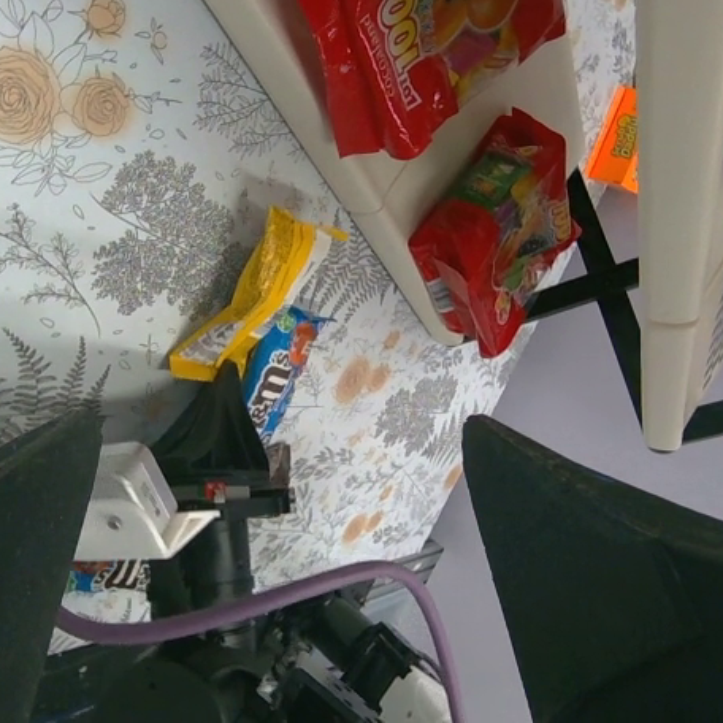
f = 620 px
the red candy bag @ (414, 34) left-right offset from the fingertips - 7 centimeters to the right
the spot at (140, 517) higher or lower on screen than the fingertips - lower
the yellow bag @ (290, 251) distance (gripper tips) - 24 centimeters
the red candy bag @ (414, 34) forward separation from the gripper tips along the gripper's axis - 25 centimeters
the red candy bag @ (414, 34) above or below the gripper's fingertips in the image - above
